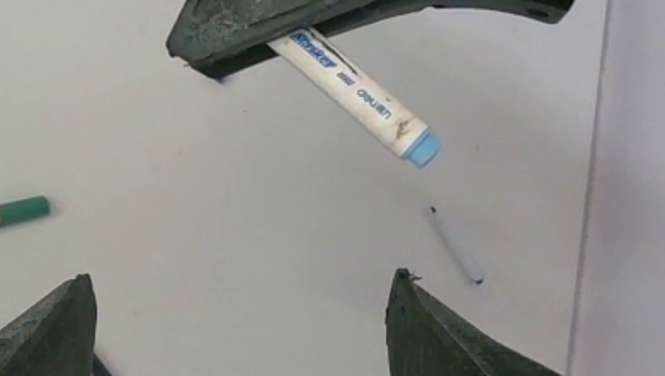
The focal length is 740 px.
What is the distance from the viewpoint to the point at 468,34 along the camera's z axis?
2.276ft

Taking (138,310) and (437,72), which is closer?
(138,310)

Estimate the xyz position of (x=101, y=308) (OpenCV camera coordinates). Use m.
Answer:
(-0.142, 0.074, 0.435)

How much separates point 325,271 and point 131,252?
0.16 meters

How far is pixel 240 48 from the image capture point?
22.3cm

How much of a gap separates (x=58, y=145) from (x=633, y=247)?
577mm

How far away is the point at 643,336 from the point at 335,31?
0.60 metres

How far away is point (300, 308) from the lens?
53.6 cm

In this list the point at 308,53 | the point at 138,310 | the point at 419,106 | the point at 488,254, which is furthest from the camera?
the point at 488,254

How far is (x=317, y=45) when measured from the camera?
22.5 centimetres

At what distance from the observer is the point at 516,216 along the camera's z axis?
2.343 ft

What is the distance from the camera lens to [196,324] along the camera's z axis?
47.7 cm

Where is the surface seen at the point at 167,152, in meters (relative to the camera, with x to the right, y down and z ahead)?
(-0.109, -0.023, 0.476)

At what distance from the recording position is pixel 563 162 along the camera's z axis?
0.78 meters

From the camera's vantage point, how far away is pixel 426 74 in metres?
0.65

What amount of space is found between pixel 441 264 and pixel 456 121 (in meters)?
0.13

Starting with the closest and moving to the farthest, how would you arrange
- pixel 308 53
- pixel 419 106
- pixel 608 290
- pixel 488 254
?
pixel 308 53 < pixel 419 106 < pixel 488 254 < pixel 608 290

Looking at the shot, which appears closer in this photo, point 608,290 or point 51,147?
point 51,147

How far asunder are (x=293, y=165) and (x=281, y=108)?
0.04 meters

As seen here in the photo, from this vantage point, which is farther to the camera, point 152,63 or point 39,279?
point 152,63

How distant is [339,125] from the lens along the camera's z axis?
0.58 m

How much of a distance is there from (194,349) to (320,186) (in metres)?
0.16

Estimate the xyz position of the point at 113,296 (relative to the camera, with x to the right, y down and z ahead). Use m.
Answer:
(-0.136, 0.067, 0.440)
